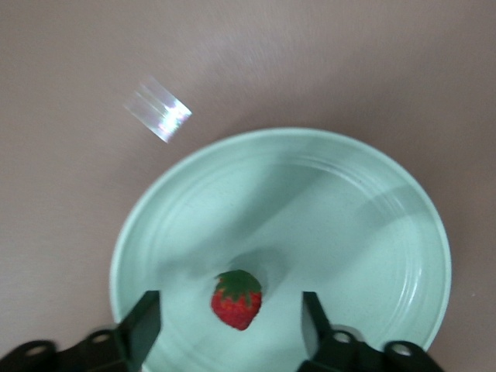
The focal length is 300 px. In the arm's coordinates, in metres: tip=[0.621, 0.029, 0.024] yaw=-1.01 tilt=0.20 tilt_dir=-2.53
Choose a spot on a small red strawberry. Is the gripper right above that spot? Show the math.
Small red strawberry: pixel (236, 298)
Spot straight below the gripper: (232, 295)
Error right in the image ≈ 0.003 m
Error up in the image ≈ -0.001 m
Image right, in the arm's axes = (cos(yaw), sin(yaw)) = (cos(-1.01), sin(-1.01)) = (0.532, -0.847)
Image up, in the arm's axes = (-sin(yaw), cos(yaw)) = (0.847, 0.532)
Move = error right × image right + error up × image up = 0.003 × (0.532, -0.847) + (-0.001) × (0.847, 0.532) = (0.001, -0.003) m
New position = tip + move = (0.621, 0.029) + (0.001, -0.003) = (0.622, 0.026) m
Distance to move = √(0.001² + (-0.003)²) = 0.003 m
Lined up (within 0.02 m)? 0.003 < 0.02, so yes
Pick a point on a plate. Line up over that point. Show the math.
Plate: pixel (308, 209)
Spot straight below the gripper: (232, 295)
Error right in the image ≈ 0.047 m
Error up in the image ≈ 0.043 m
Image right, in the arm's axes = (cos(yaw), sin(yaw)) = (cos(-1.01), sin(-1.01)) = (0.532, -0.847)
Image up, in the arm's axes = (-sin(yaw), cos(yaw)) = (0.847, 0.532)
Move = error right × image right + error up × image up = 0.047 × (0.532, -0.847) + 0.043 × (0.847, 0.532) = (0.061, -0.017) m
New position = tip + move = (0.621, 0.029) + (0.061, -0.017) = (0.682, 0.012) m
Distance to move = √(0.061² + (-0.017)²) = 0.063 m
Lined up to begin with (within 0.02 m)? 0.063 ≥ 0.02, so no
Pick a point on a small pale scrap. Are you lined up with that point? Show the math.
Small pale scrap: pixel (152, 104)
Spot straight below the gripper: (232, 295)
Error right in the image ≈ -0.041 m
Error up in the image ≈ 0.105 m
Image right, in the arm's axes = (cos(yaw), sin(yaw)) = (cos(-1.01), sin(-1.01)) = (0.532, -0.847)
Image up, in the arm's axes = (-sin(yaw), cos(yaw)) = (0.847, 0.532)
Move = error right × image right + error up × image up = -0.041 × (0.532, -0.847) + 0.105 × (0.847, 0.532) = (0.067, 0.091) m
New position = tip + move = (0.621, 0.029) + (0.067, 0.091) = (0.688, 0.120) m
Distance to move = √(0.067² + 0.091²) = 0.113 m
Lined up (within 0.02 m)? 0.113 ≥ 0.02, so no
